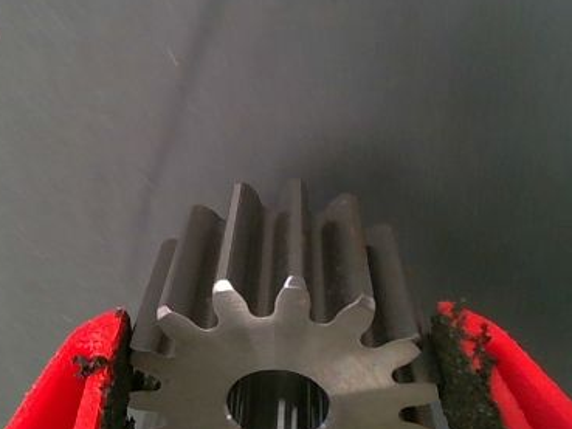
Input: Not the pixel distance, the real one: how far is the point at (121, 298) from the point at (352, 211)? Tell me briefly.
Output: Estimated: 110 mm.
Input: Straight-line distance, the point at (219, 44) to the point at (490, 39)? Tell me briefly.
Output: Estimated: 75 mm.
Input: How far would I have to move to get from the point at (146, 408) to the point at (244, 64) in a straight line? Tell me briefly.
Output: Just about 105 mm.
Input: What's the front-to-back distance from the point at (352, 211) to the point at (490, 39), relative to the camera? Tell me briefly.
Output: Approximately 69 mm.
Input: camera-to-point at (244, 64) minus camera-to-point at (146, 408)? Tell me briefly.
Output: The point at (244, 64) is farther by 77 mm.
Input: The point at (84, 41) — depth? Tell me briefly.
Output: Roughly 161 mm.
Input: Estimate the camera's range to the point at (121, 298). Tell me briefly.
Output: It's roughly 184 mm from the lens.
